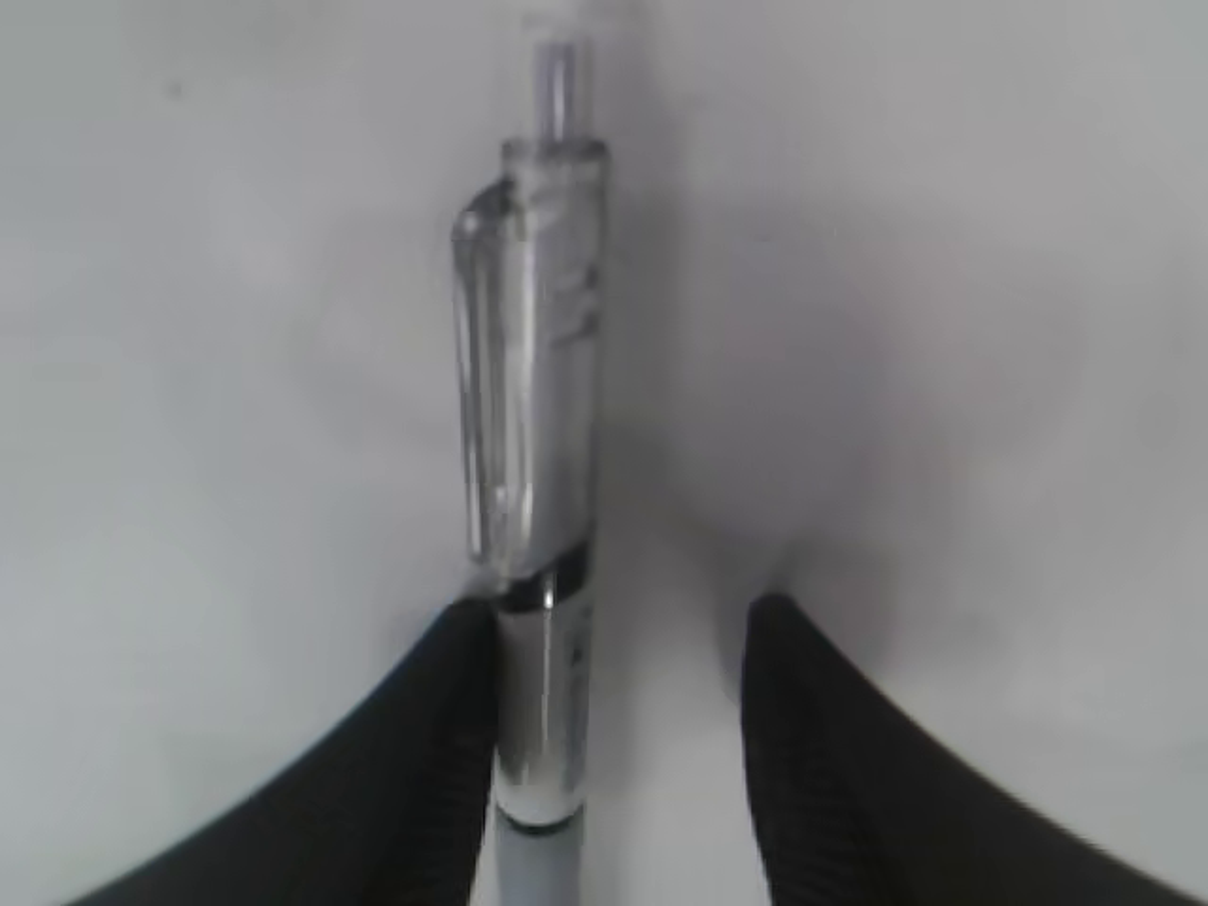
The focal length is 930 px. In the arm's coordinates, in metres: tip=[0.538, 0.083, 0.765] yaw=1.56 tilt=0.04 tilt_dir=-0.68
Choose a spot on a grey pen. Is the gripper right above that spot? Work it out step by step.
Grey pen: pixel (531, 234)
Spot straight below the gripper: (622, 666)
Offset right in the picture ≈ -0.010 m
Offset up in the picture ≈ 0.058 m
Picture right, in the arm's axes = (cos(yaw), sin(yaw)) = (cos(1.56), sin(1.56)) = (0.011, 1.000)
Picture up, in the arm's axes = (-sin(yaw), cos(yaw)) = (-1.000, 0.011)
Move = offset right · picture right + offset up · picture up = -0.010 · (0.011, 1.000) + 0.058 · (-1.000, 0.011) = (-0.058, -0.009) m
Target = tip + move = (0.538, 0.083) + (-0.058, -0.009) = (0.480, 0.074) m
Length of the move = √((-0.058)² + (-0.009)²) = 0.059 m
Lined up (within 0.02 m)? 0.059 ≥ 0.02, so no
